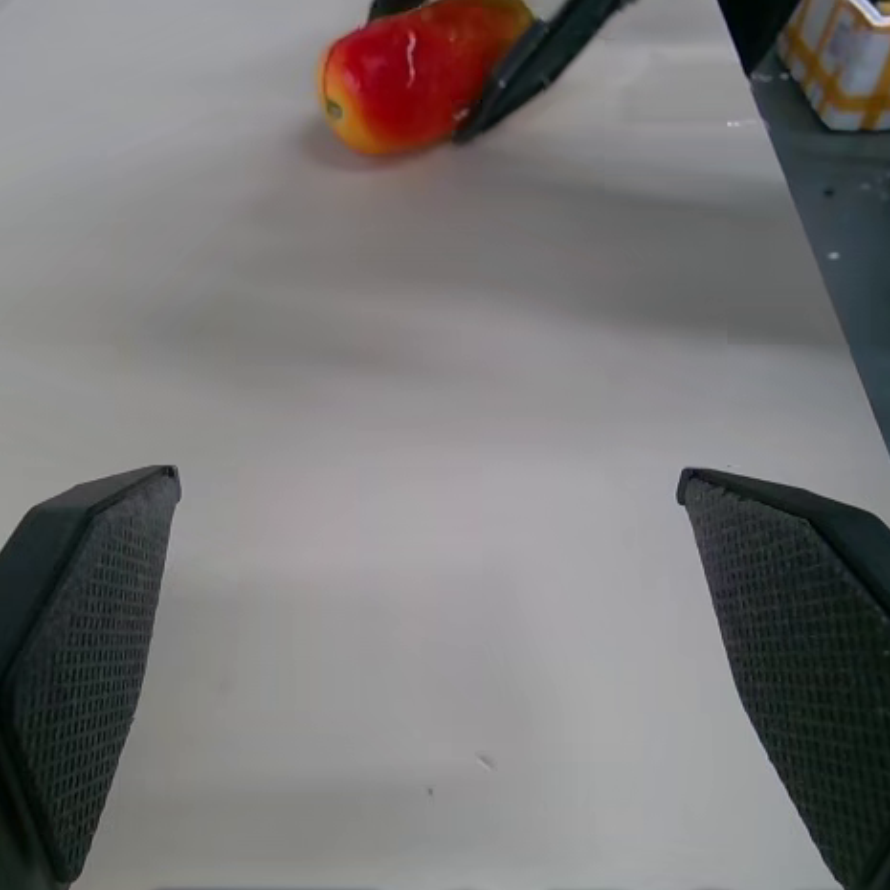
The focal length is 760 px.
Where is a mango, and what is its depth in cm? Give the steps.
Pixel: (400, 81)
Endpoints: (324, 108), (510, 47)
Size in pixels = √((510 - 324)² + (108 - 47)²) = 196 px
Actual size ≈ 7.3 cm
Distance = focal length × actual size / size in pixels = 760 × 7.3 / 196 = 28.3 cm
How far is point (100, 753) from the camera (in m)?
0.07
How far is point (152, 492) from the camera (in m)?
0.09
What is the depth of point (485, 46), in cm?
27.2
